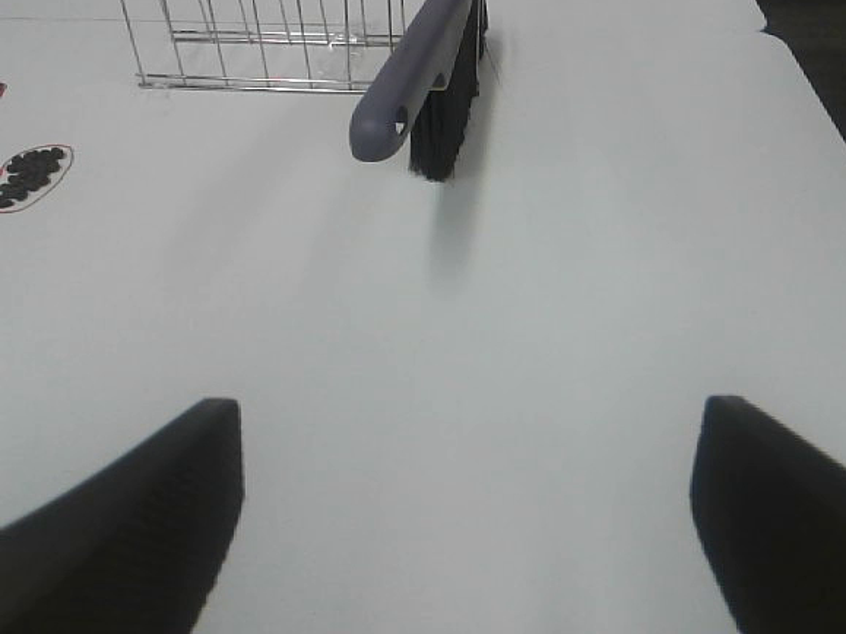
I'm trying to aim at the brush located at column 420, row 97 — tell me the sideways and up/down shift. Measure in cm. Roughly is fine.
2 to the left, then 1 up
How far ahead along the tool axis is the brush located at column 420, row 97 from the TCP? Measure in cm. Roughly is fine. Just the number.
34
